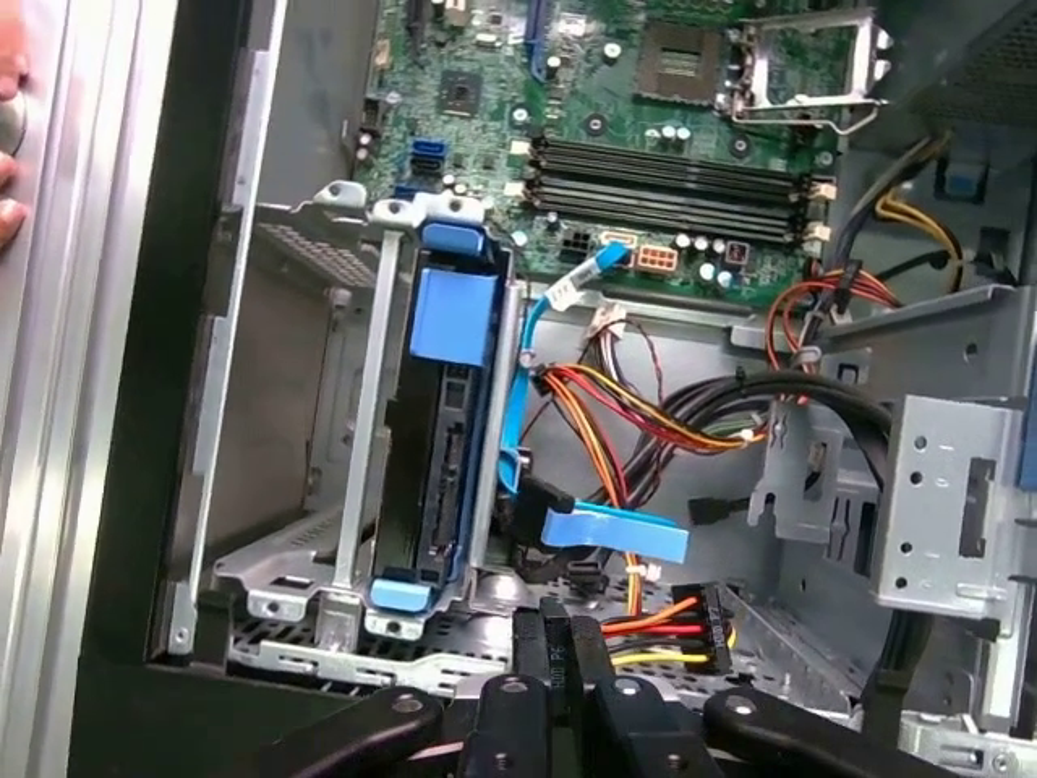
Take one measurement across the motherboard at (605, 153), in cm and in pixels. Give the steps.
True size ≈ 24.3 cm
Endpoints: (354, 153), (835, 153)
Size in the image = 835 − 354 = 481 px
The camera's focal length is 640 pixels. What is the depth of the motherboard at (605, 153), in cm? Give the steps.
Depth = focal length × true size ÷ size in the image = 640 × 24.3 ÷ 481 = 32.3 cm
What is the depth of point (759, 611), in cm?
31.2
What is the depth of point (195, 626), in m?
0.178
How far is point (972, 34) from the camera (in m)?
0.240
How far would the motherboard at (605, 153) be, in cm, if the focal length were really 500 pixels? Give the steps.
Depth = focal length × true size ÷ size in the image = 500 × 24.3 ÷ 481 = 25.3 cm
